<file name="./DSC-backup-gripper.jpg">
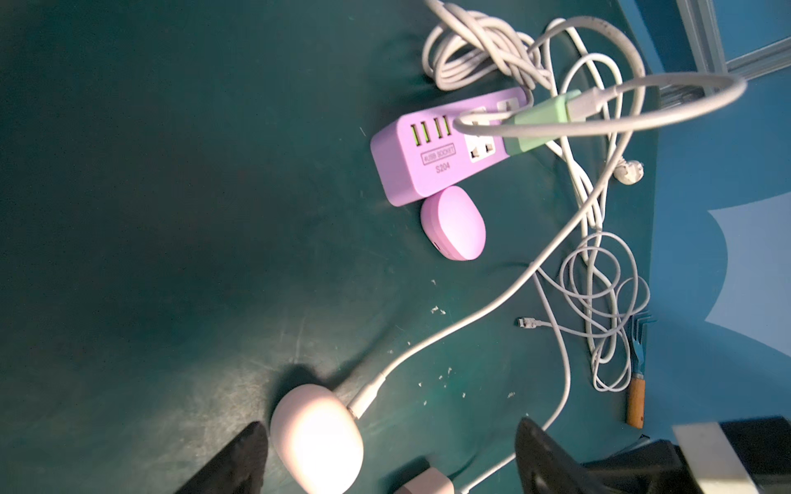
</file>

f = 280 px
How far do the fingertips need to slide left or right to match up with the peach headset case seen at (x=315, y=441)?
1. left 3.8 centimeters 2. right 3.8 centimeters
1.
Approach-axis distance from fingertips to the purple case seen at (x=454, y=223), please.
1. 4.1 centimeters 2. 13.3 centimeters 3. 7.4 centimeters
2.
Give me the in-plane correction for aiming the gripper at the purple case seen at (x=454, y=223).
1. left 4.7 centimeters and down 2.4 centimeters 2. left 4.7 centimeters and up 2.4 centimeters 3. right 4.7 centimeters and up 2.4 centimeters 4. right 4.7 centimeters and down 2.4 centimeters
3.
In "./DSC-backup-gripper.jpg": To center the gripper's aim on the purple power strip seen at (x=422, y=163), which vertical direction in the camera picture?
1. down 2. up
2.
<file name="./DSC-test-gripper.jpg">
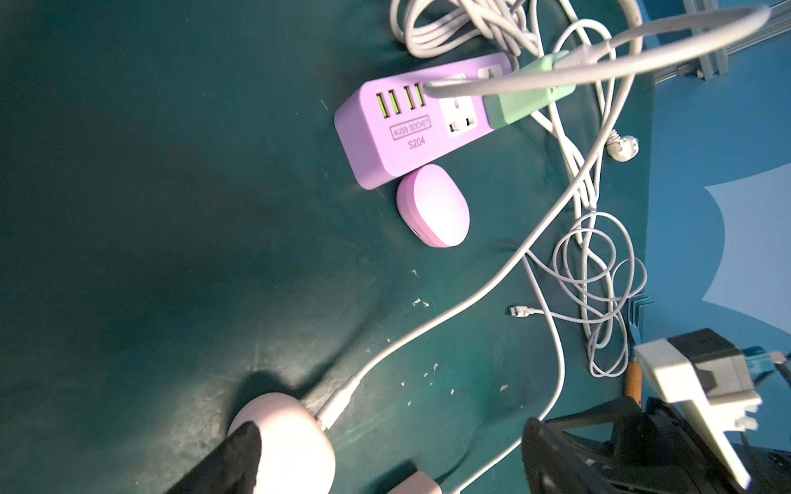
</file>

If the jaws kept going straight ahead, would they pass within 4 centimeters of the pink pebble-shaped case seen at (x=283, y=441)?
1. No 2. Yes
1.
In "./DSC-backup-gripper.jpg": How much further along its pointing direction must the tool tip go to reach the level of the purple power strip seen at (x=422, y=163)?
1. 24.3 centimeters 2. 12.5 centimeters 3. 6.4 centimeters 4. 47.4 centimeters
2.
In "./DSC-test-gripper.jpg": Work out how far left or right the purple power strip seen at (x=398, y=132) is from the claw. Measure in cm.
right 0.5 centimeters
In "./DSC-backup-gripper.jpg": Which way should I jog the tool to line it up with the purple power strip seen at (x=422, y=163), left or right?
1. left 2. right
2.
